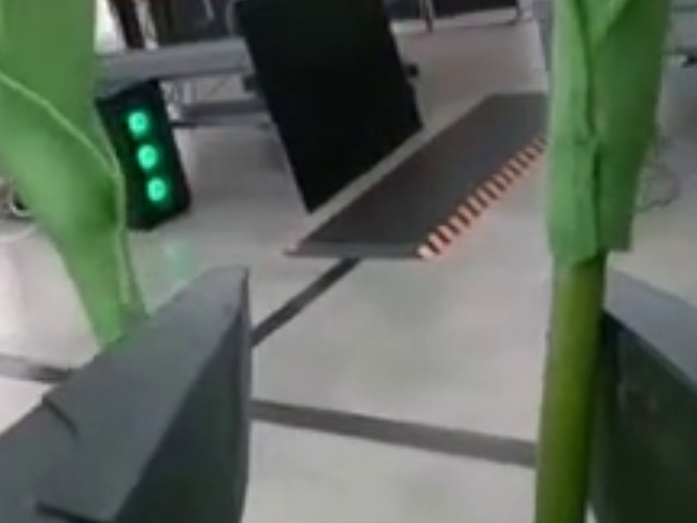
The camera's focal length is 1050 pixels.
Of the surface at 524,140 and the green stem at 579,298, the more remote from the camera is the surface at 524,140.
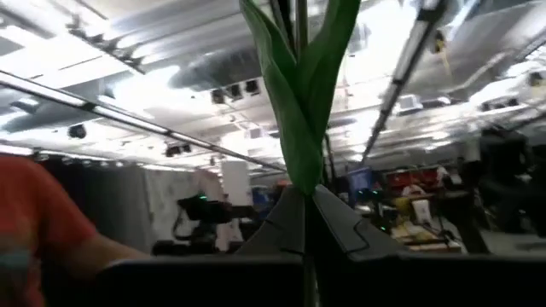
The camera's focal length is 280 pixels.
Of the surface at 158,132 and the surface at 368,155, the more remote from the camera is the surface at 368,155.
